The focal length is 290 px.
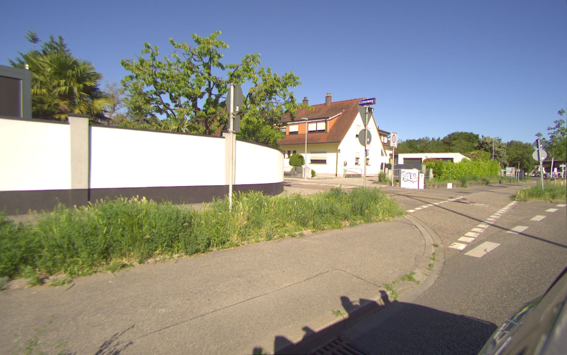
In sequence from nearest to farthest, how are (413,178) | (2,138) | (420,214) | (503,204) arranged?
1. (2,138)
2. (420,214)
3. (503,204)
4. (413,178)

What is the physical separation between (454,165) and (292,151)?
1466cm

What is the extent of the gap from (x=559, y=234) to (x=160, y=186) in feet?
32.5

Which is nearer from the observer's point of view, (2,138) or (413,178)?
(2,138)

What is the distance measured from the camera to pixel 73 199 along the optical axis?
6.72 meters

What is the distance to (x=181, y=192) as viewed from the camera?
27.6ft

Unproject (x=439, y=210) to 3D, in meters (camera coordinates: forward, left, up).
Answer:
(9.76, -5.31, -1.17)

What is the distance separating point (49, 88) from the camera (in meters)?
10.1

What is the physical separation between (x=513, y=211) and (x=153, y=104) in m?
13.4

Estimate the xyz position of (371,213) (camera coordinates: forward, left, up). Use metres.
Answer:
(7.69, -2.40, -0.98)

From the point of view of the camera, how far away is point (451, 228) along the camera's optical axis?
24.0ft

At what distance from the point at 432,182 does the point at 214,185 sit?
609 inches

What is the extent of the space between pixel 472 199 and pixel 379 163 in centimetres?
1902

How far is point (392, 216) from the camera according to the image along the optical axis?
830cm

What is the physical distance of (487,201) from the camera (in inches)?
507

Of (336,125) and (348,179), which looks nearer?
(348,179)

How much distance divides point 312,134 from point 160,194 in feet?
72.2

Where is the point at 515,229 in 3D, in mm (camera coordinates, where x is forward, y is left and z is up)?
(7166, -5756, -1308)

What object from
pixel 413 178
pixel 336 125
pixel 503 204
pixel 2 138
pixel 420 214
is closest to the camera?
pixel 2 138

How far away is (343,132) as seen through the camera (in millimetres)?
26395

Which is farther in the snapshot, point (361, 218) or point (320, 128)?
point (320, 128)

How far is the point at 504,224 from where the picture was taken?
7.91 meters

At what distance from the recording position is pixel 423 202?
1140 cm
